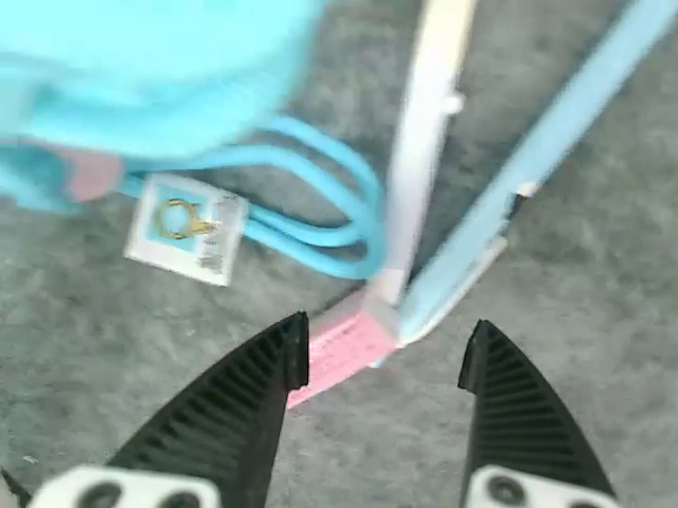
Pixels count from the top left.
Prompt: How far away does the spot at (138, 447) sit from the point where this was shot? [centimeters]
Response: That's 8.2 cm.

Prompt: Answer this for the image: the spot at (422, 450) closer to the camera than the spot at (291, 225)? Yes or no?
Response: no

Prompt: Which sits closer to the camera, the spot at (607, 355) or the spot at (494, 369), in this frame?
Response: Closer: the spot at (494, 369)

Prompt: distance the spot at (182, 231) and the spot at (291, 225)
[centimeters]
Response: About 3.3 cm.

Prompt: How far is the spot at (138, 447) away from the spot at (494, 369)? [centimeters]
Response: Somewhere around 7.4 cm.

